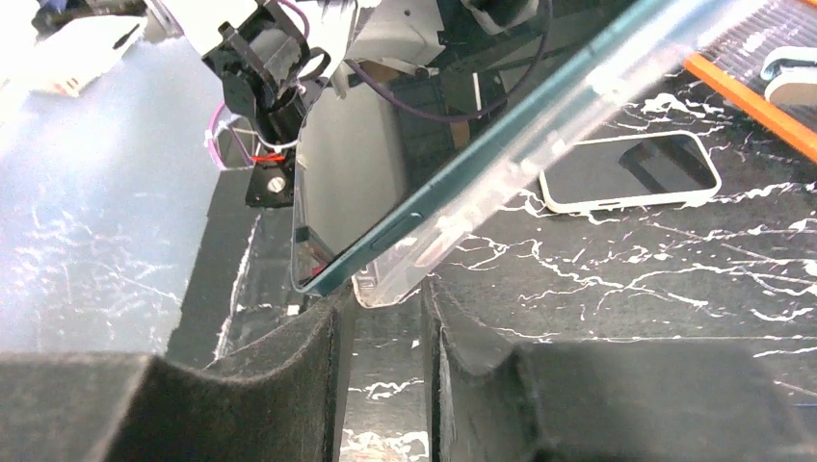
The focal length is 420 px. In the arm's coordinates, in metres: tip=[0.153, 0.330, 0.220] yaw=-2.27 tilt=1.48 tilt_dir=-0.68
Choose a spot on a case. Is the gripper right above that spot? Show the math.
Case: pixel (583, 103)
Going straight down, the gripper lands at: (434, 408)
Error right in the picture ≈ 0.043 m
Error up in the picture ≈ -0.024 m (measured in the arm's xy plane; from this camera angle, the point appears above the landing spot)
Picture right, in the arm's axes = (cos(yaw), sin(yaw)) = (cos(-2.27), sin(-2.27)) = (-0.644, -0.765)
Picture up, in the arm's axes = (-sin(yaw), cos(yaw)) = (0.765, -0.644)
Move = error right × picture right + error up × picture up = 0.043 × (-0.644, -0.765) + (-0.024) × (0.765, -0.644) = (-0.046, -0.017) m
New position = tip + move = (0.153, 0.330) + (-0.046, -0.017) = (0.107, 0.313) m
Distance to move = √((-0.046)² + (-0.017)²) = 0.049 m
Lined up (within 0.02 m)? 0.049 ≥ 0.02, so no
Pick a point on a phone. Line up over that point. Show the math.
Phone: pixel (650, 168)
Going straight down, the gripper lands at: (434, 408)
Error right in the picture ≈ 0.213 m
Error up in the picture ≈ 0.200 m
Picture right, in the arm's axes = (cos(yaw), sin(yaw)) = (cos(-2.27), sin(-2.27)) = (-0.644, -0.765)
Picture up, in the arm's axes = (-sin(yaw), cos(yaw)) = (0.765, -0.644)
Move = error right × picture right + error up × picture up = 0.213 × (-0.644, -0.765) + 0.200 × (0.765, -0.644) = (0.016, -0.292) m
New position = tip + move = (0.153, 0.330) + (0.016, -0.292) = (0.169, 0.038) m
Distance to move = √(0.016² + (-0.292)²) = 0.292 m
Lined up already (within 0.02 m)? 0.292 ≥ 0.02, so no
